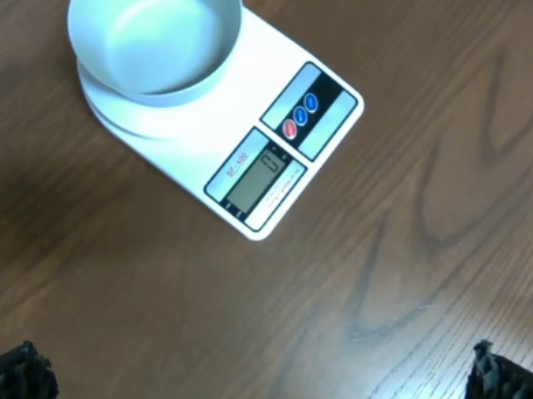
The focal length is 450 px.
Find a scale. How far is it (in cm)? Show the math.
Position in the image: (242, 144)
Endpoints: (160, 169), (270, 26)
Span in the image = sqrt((270 - 160)^2 + (169 - 26)^2) = 180 px
Real span: about 15.2 cm
Depth = focal length * real span / span in the image = 450 * 15.2 / 180 = 38.0 cm
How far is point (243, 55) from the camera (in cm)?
36.6
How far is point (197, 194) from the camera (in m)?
0.348
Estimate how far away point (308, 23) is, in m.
0.400
